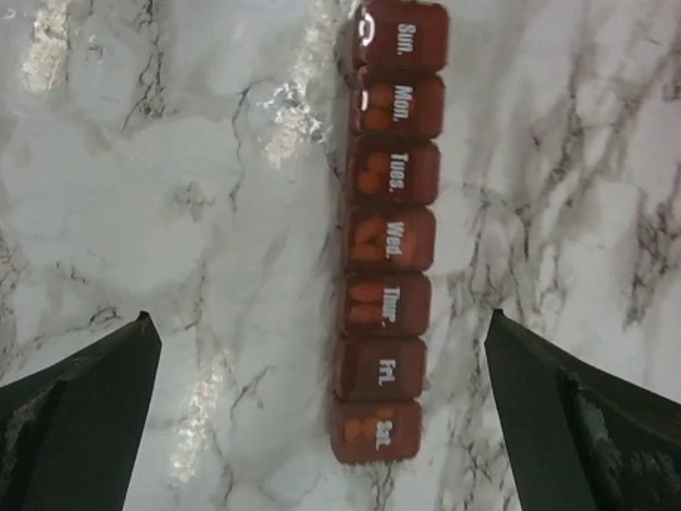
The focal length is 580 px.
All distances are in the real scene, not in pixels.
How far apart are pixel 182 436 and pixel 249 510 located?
0.049m

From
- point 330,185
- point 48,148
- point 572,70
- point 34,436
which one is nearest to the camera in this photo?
point 34,436

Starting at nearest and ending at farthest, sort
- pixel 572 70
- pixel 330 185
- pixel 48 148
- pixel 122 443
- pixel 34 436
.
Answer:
pixel 34 436
pixel 122 443
pixel 48 148
pixel 330 185
pixel 572 70

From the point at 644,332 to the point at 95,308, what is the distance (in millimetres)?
280

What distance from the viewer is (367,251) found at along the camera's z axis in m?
0.247

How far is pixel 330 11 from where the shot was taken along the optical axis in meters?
0.256

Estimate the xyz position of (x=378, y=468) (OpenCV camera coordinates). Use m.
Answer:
(0.019, 0.105, 0.284)

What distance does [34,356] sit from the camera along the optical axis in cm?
24.0

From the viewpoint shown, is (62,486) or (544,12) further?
(544,12)

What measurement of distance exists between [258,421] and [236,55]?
0.533 ft

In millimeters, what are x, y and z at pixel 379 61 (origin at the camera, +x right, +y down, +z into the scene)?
(16, -80, 240)

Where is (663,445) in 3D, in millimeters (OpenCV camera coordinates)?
(40, 23, 71)

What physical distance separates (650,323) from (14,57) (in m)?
0.332

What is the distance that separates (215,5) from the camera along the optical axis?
24.4 centimetres

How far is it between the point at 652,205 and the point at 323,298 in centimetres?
18.5

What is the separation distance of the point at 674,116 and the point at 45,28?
0.305 meters

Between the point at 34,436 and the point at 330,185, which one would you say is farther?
the point at 330,185

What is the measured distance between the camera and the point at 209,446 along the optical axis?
262mm

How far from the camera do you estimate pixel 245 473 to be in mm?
267

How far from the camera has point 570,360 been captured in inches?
4.44

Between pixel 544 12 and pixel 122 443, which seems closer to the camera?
pixel 122 443

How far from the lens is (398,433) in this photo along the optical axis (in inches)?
10.17

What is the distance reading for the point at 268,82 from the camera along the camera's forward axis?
25.2cm
